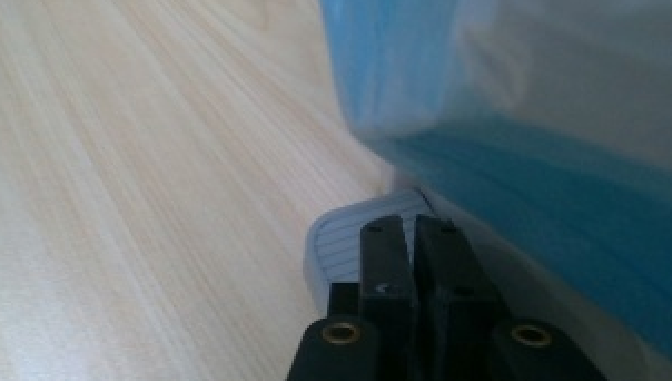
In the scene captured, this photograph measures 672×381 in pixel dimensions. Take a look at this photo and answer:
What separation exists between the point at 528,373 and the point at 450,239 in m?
0.034

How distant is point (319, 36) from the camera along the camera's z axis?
0.222 metres

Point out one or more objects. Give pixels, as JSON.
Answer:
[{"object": "rice cooker", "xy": [599, 94]}]

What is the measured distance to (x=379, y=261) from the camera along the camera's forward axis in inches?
3.21

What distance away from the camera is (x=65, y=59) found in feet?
0.650

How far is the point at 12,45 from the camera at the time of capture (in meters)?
0.200

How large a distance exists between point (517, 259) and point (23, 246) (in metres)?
0.152

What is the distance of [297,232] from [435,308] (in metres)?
0.089

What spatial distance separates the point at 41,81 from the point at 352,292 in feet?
0.546

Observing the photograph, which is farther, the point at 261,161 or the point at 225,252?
the point at 261,161

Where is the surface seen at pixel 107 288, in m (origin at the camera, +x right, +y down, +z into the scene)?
(-0.066, 0.028, 0.141)

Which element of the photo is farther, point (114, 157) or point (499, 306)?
point (114, 157)

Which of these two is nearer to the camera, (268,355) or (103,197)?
(268,355)

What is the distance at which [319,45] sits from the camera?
217 millimetres

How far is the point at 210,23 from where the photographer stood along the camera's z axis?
22.0 centimetres

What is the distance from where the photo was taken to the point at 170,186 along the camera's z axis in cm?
16.5

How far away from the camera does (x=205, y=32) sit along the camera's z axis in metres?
0.216

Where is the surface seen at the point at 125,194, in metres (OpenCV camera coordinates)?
(-0.069, 0.002, 0.161)
